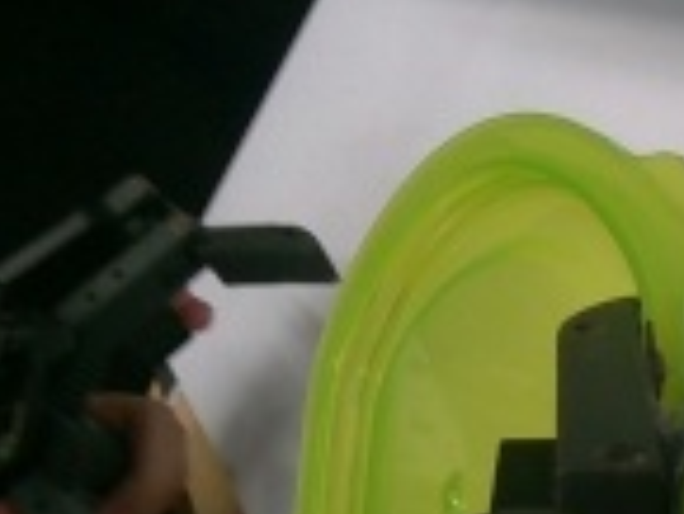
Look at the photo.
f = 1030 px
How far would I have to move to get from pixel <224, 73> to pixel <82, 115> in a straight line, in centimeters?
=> 15.7 centimeters
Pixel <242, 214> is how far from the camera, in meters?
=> 0.510 meters
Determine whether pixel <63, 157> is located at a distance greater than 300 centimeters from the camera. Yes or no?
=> no
